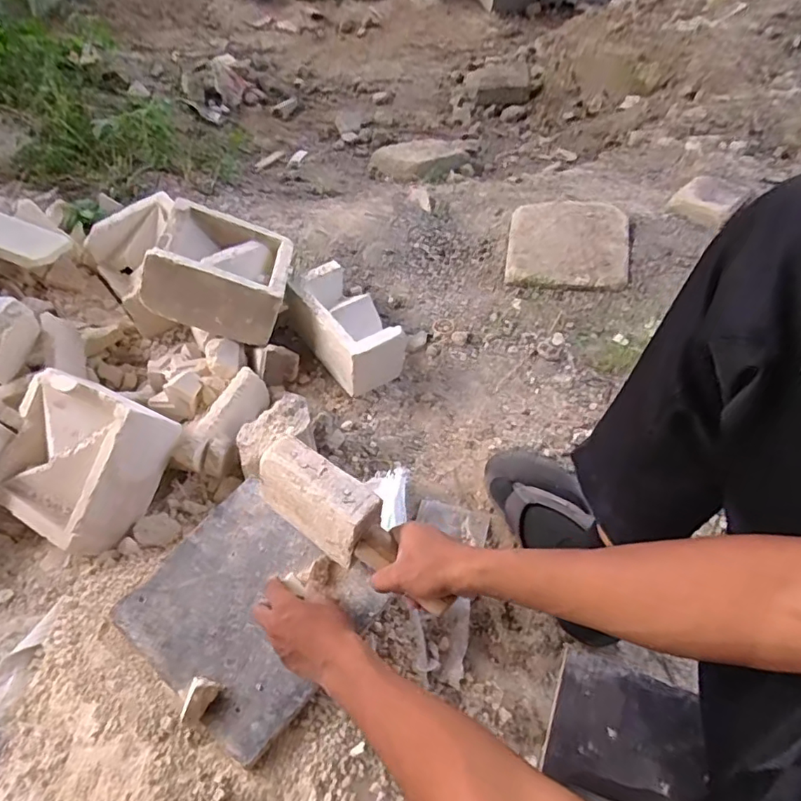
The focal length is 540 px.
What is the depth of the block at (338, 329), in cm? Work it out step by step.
Edge pixels: (300, 274), (390, 382)
True size ≈ 23.0 cm
Size in pixels = √((390 − 300)² + (382 − 274)²) = 141 px
Distance = focal length × true size ÷ size in pixels = 540 × 23.0 ÷ 141 = 88.1 cm
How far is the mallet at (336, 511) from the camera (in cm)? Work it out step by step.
Edge pixels: (265, 450), (393, 561)
True size ≈ 18.4 cm
Size in pixels = √((393 − 265)² + (561 − 450)²) = 169 px
Distance = focal length × true size ÷ size in pixels = 540 × 18.4 ÷ 169 = 58.8 cm
